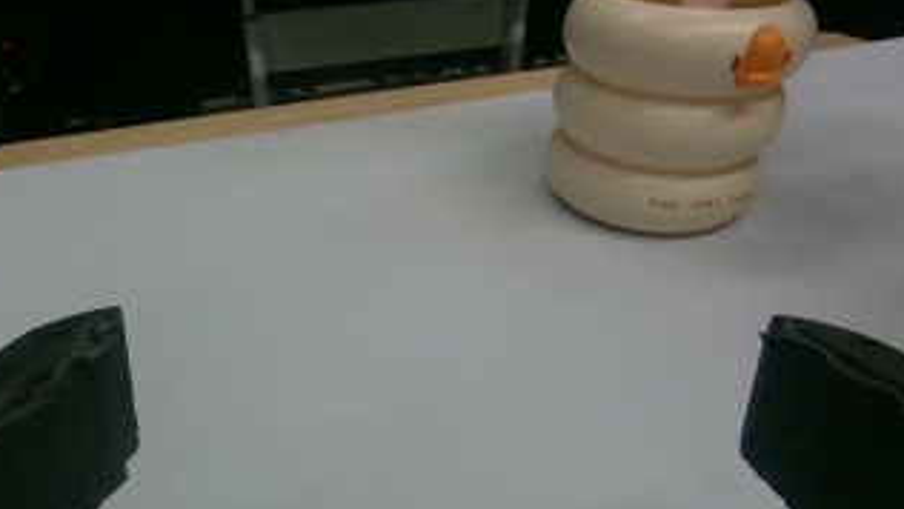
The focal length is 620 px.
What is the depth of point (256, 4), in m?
1.553
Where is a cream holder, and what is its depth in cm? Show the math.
Location: (667, 95)
Opposite edges: (555, 88), (782, 117)
Size in pixels = sqrt((782 - 555)**2 + (117 - 88)**2) = 229 px
Physical size ~ 9.6 cm
Depth = focal length * physical size / size in pixels = 620 * 9.6 / 229 = 26.0 cm
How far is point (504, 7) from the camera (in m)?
1.734
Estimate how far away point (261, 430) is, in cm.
20.3
